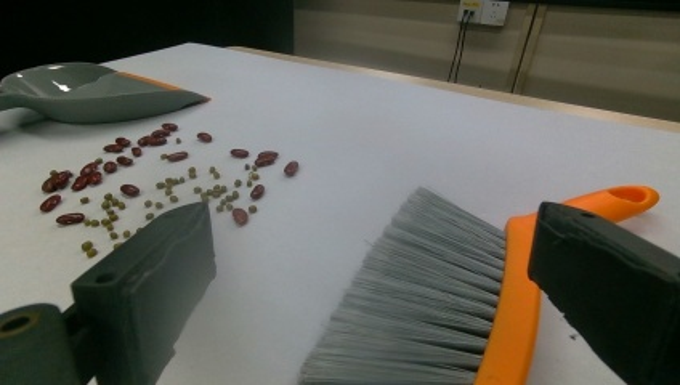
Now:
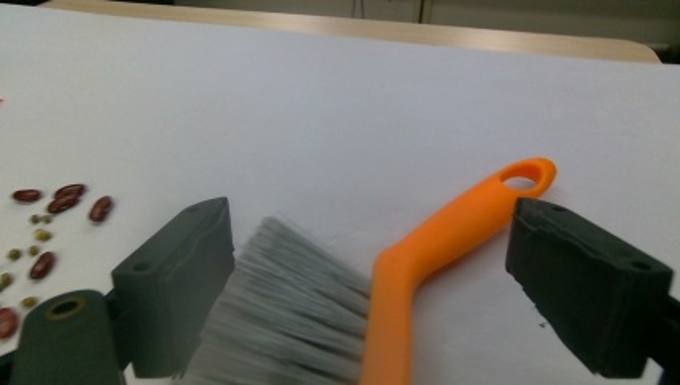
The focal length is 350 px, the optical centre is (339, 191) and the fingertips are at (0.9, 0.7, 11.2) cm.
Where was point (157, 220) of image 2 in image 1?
[332, 181]
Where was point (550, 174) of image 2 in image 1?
[654, 197]
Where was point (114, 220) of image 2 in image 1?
[301, 177]
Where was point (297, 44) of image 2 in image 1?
[424, 93]
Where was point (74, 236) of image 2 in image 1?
[275, 181]
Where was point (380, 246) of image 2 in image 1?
[509, 214]
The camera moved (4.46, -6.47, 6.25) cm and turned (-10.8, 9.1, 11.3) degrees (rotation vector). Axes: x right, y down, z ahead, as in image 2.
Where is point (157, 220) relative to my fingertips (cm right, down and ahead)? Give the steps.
Same point in image 1: (332, 181)
Lens distortion: small
Without the rotation = (332, 181) rotated by (10.8, -9.1, -11.3) degrees = (267, 121)
Disparity in x = 267 − 157 = 110 px
Pixels from centre = 267 − 339 = -72 px
Depth = (focal length × move right − pixels from centre × move ahead) / disparity = (350 × 4.46 − (-72) × 6.25) / 110 = (1561 − (-450)) / 110 = 2011 / 110 = 18.3 cm
Right of the camera = (x − centre x) × depth / focal length = (157 − 339) × 18.3 / 350 = -9.5 cm
Down from the camera = (y − centre y) × depth / focal length = (220 − 191) × 18.3 / 350 = 1.5 cm
From the fingertips = (right, down, depth) − fingertips = (-9.5, 1.5, 18.3) − (0.9, 0.7, 11.2) = (-10.4, 0.8, 7.1) cm
Would the fingertips close on that exact spot? no
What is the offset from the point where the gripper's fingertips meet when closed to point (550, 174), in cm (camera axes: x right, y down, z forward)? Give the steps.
Same point in image 1: (654, 197)
Lens distortion: small
Without the rotation = (654, 197) rotated by (10.8, -9.1, -11.3) degrees = (562, 82)
Disparity in y = 82 − 174 = -92 px
Pixels from centre = 82 − 191 = -109 px
Depth = (focal length × move down − pixels from centre × move ahead) / disparity = (350 × (-6.47) − (-109) × 6.25) / (-92) = (-2264.5 − (-681.25)) / (-92) = -1583.25 / (-92) = 17.2 cm
Right of the camera = (x − centre x) × depth / focal length = (550 − 339) × 17.2 / 350 = 10.4 cm
Down from the camera = (y − centre y) × depth / focal length = (174 − 191) × 17.2 / 350 = -0.8 cm
From the fingertips = (right, down, depth) − fingertips = (10.4, -0.8, 17.2) − (0.9, 0.7, 11.2) = (9.5, -1.5, 6.0) cm
Would the fingertips close on that exact spot? no
